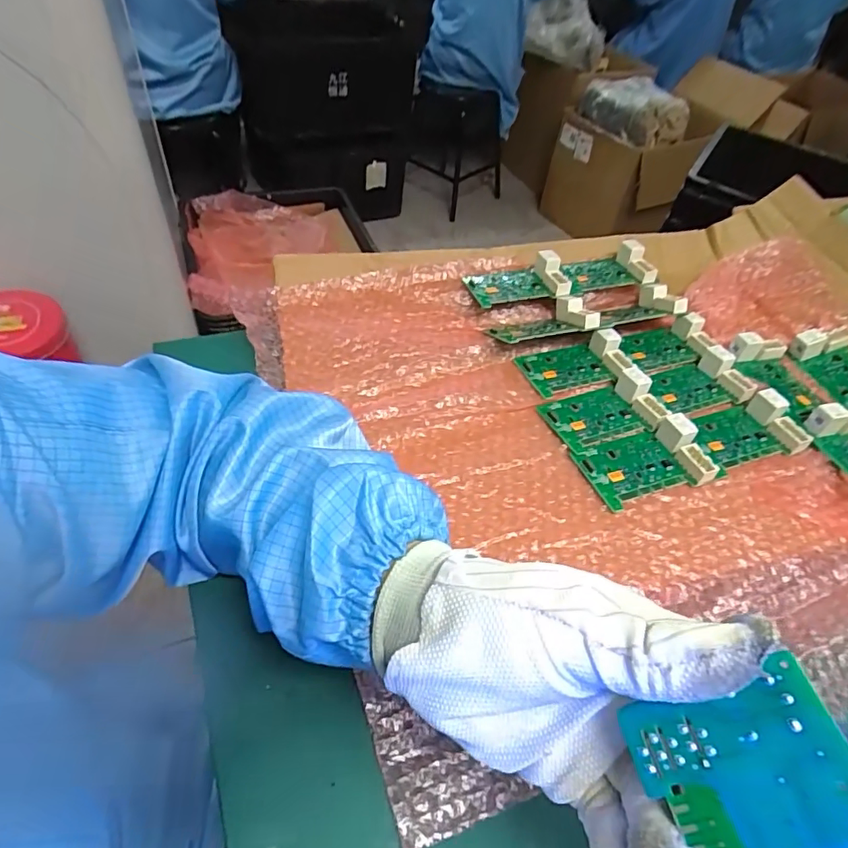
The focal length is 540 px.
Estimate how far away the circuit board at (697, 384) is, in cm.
48.2
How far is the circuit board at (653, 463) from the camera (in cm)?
41.1
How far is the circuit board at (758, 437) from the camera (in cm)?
44.2
